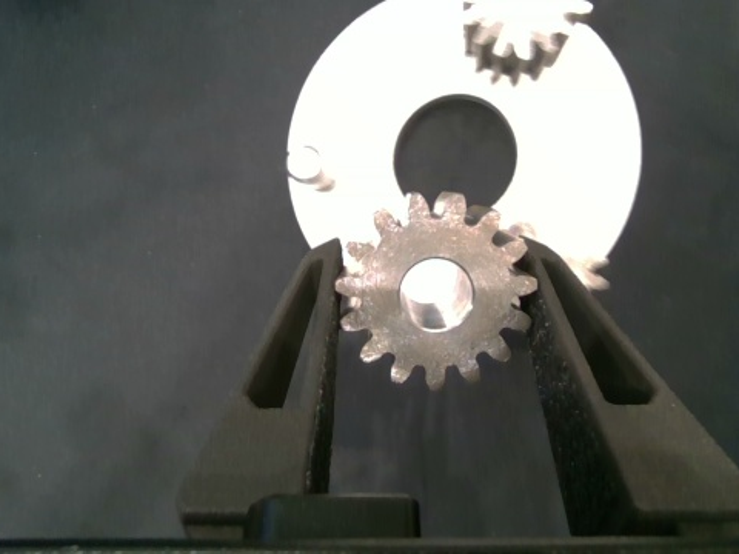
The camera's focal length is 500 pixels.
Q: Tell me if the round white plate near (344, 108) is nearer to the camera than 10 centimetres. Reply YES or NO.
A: NO
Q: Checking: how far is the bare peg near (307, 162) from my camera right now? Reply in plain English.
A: The bare peg near (307, 162) sits about 19.3 centimetres away.
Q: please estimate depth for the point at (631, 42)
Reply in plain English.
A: The depth is 18.9 centimetres.
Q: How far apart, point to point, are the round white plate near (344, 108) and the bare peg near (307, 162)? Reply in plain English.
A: It's about 3.2 centimetres.
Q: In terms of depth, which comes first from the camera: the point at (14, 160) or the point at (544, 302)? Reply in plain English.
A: I'd say the point at (544, 302).
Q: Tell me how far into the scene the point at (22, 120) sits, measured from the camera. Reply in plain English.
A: Roughly 24.6 centimetres.
